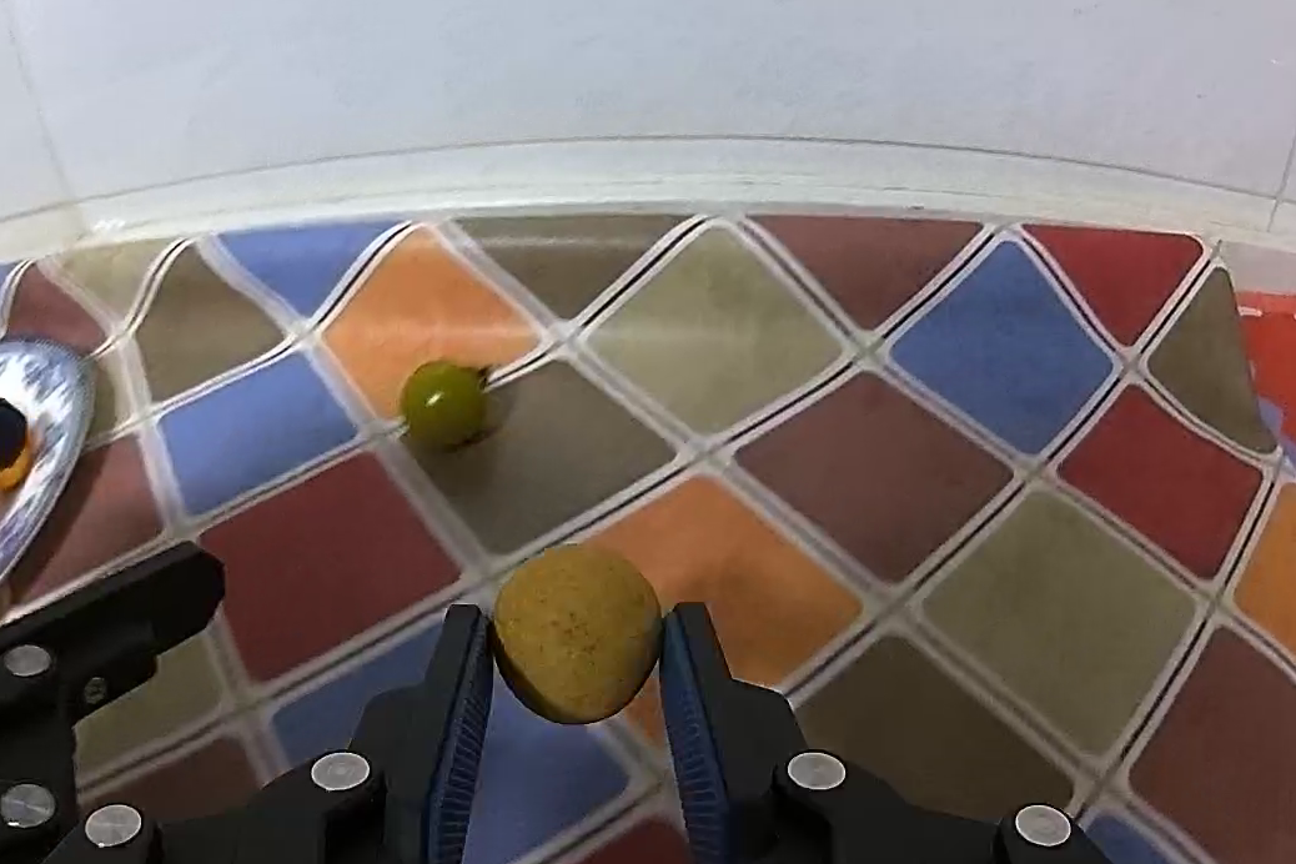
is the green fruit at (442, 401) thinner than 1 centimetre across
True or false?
false
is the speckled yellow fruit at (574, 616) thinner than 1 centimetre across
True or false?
false
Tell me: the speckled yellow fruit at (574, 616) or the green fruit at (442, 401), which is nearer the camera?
the speckled yellow fruit
